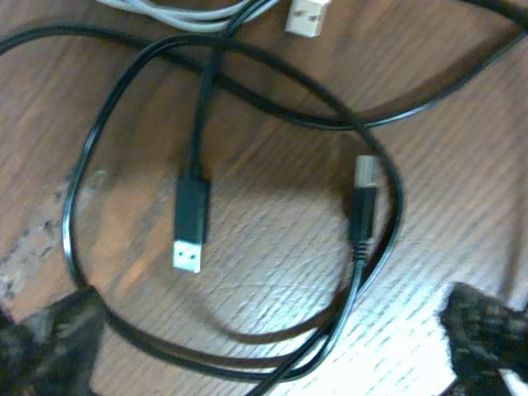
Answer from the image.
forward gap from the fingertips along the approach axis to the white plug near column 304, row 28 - 84 millimeters
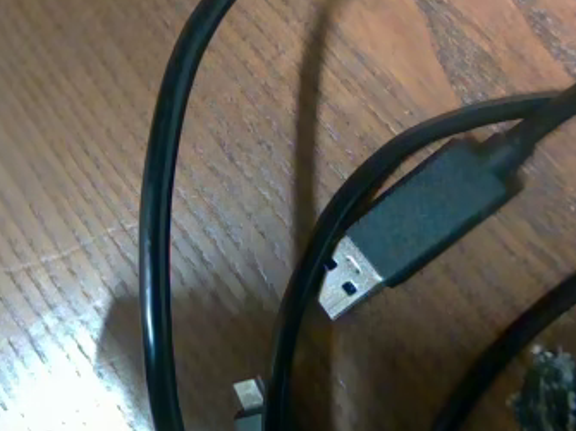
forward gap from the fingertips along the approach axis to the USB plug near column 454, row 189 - 24 millimeters
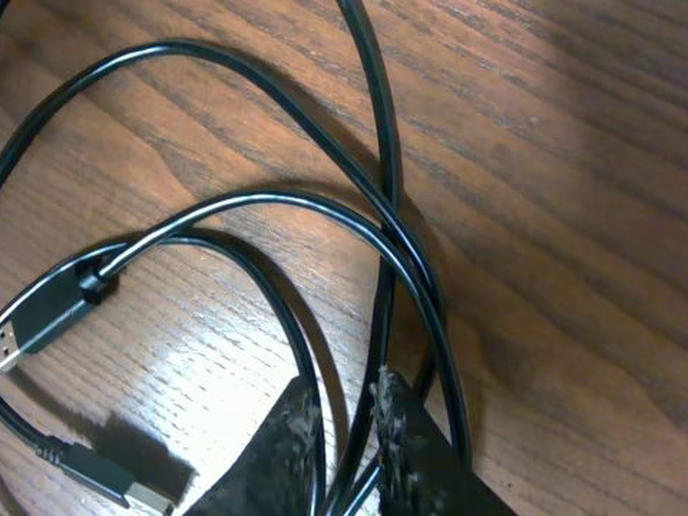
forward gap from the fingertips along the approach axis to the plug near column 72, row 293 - 48 millimeters
